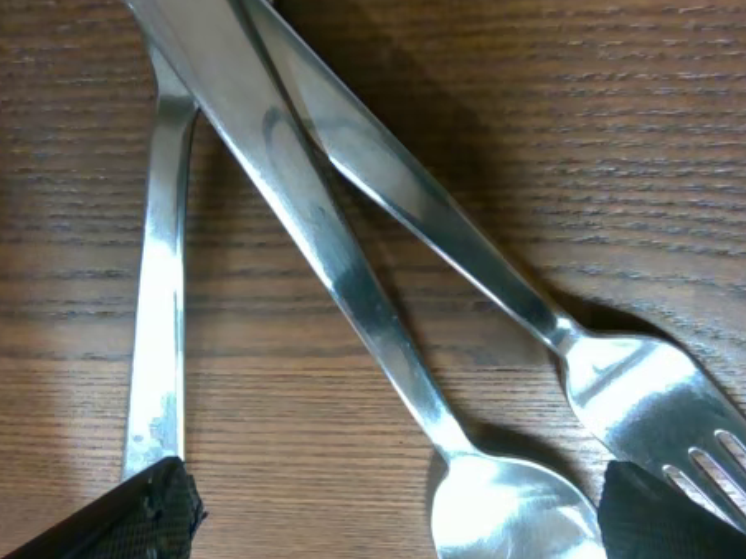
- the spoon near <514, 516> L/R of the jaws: right
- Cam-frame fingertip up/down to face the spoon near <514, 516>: down
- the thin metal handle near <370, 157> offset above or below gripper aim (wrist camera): up by 0.05 meters
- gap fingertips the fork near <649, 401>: 0.06 meters
